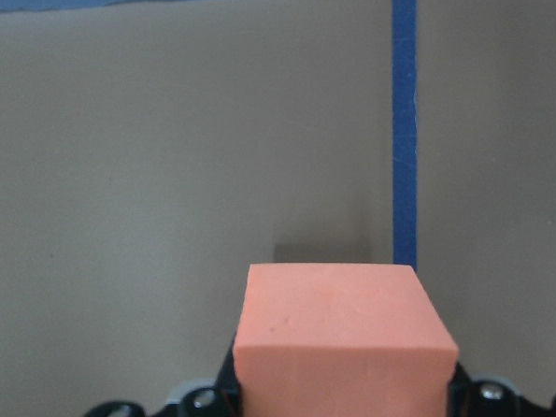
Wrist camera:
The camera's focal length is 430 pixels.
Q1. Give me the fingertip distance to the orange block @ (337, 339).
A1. 4 cm.

